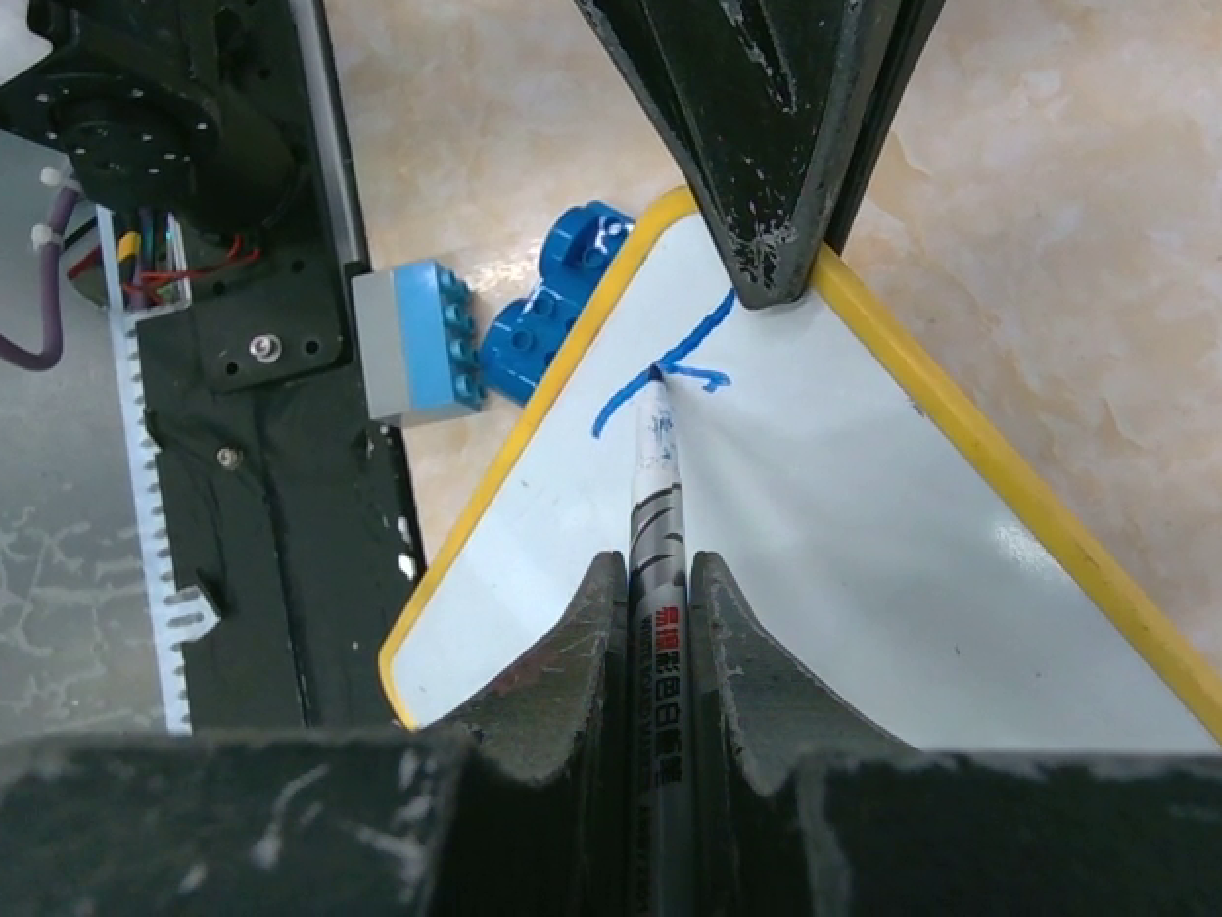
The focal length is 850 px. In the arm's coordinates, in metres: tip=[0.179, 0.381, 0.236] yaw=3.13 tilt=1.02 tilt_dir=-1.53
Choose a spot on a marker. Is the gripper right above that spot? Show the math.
Marker: pixel (658, 565)
Spot straight below the gripper: (720, 575)
Offset right in the picture ≈ 0.000 m
Offset up in the picture ≈ 0.001 m
Picture right, in the arm's axes = (cos(yaw), sin(yaw)) = (cos(3.13), sin(3.13)) = (-1.000, 0.012)
Picture up, in the arm's axes = (-sin(yaw), cos(yaw)) = (-0.012, -1.000)
Move = offset right × picture right + offset up × picture up = 0.000 × (-1.000, 0.012) + 0.001 × (-0.012, -1.000) = (0.000, -0.001) m
New position = tip + move = (0.179, 0.381) + (0.000, -0.001) = (0.179, 0.380) m
Length of the move = √(0.000² + (-0.001)²) = 0.001 m
Lined up (within 0.02 m)? 0.001 < 0.02, so yes
